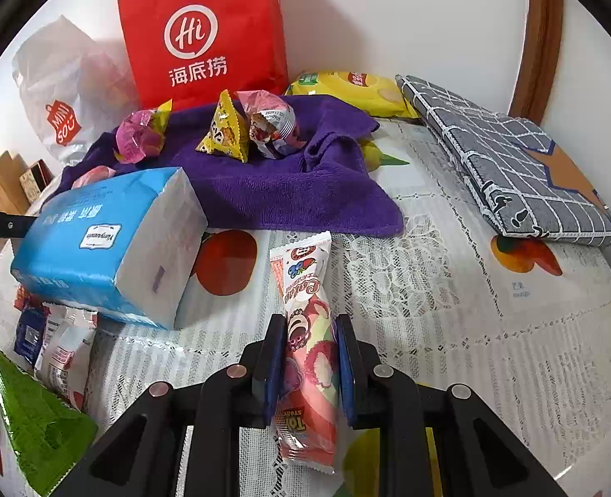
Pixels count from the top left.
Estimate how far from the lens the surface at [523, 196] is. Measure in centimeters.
About 15.2 cm.
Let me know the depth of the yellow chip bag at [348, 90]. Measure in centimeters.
About 30.3 cm.
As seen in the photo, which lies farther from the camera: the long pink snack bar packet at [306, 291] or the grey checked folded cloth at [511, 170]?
The grey checked folded cloth.
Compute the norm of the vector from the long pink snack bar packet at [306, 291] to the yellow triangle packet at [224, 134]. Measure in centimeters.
About 17.6 cm.
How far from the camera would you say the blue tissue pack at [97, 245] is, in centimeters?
About 9.4 cm.
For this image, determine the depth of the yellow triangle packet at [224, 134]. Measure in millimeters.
About 214 mm.
